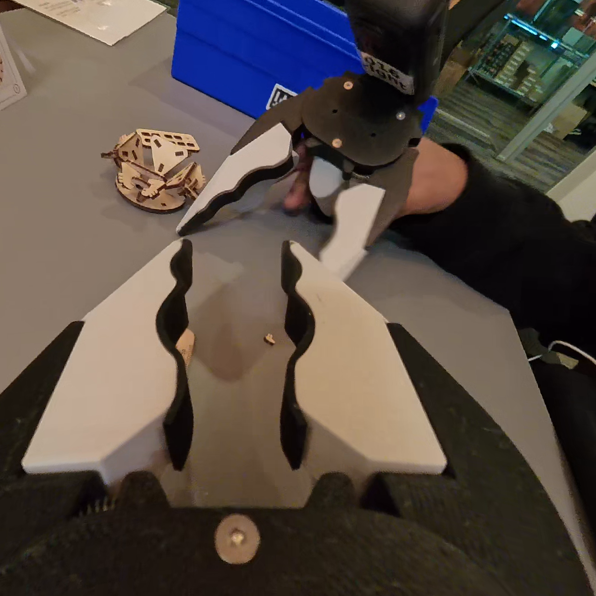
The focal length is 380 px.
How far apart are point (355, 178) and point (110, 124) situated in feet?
0.706

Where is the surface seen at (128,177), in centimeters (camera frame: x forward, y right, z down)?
(23.1, -11.4, -8.1)

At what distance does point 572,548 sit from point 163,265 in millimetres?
104

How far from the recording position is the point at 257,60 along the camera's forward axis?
37.7 cm

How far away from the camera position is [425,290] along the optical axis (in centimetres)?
35.6

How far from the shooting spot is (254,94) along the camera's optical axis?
15.90 inches

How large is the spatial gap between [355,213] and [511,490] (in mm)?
192

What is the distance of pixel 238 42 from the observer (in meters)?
0.366

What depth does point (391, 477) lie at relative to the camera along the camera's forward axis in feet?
0.218

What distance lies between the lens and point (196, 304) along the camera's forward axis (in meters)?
0.226

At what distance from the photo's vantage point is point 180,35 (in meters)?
0.368

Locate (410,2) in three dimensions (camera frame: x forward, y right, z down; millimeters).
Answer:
(167, 47, -129)

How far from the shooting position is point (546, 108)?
3446 millimetres
